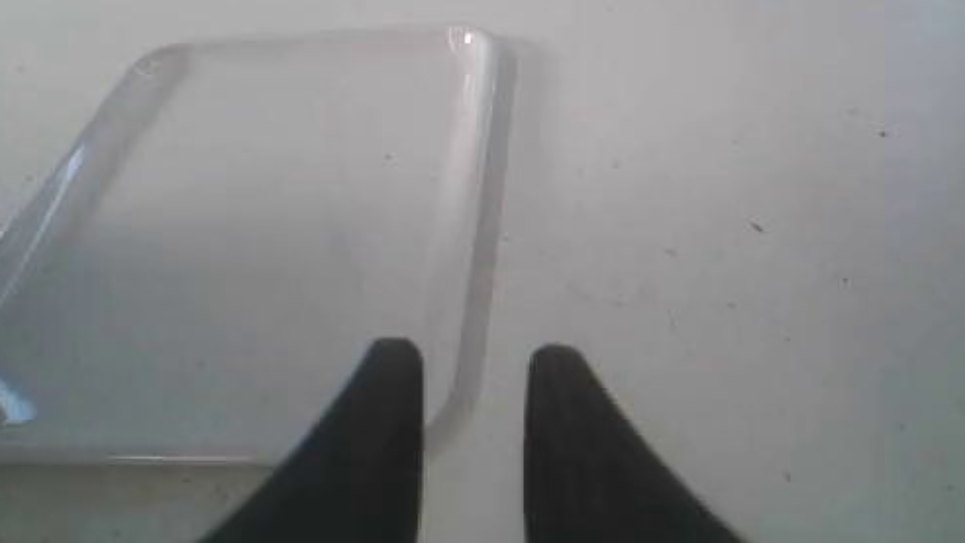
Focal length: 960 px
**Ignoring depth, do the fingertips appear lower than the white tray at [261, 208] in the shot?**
yes

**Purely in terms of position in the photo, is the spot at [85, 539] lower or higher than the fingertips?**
lower

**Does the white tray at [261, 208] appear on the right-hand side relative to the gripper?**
no

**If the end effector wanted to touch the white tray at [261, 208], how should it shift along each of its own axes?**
left by 8.6 centimetres, down by 9.0 centimetres and forward by 27.4 centimetres

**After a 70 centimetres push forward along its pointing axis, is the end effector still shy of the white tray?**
no

